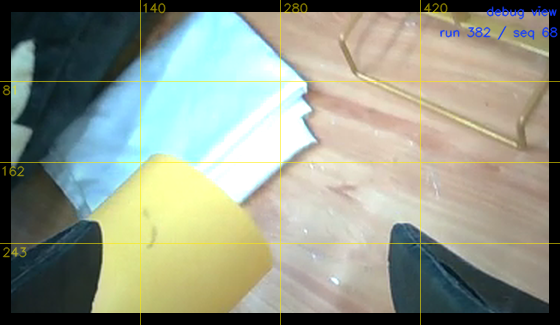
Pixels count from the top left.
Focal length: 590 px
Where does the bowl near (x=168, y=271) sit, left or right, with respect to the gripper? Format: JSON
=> {"answer": "left"}
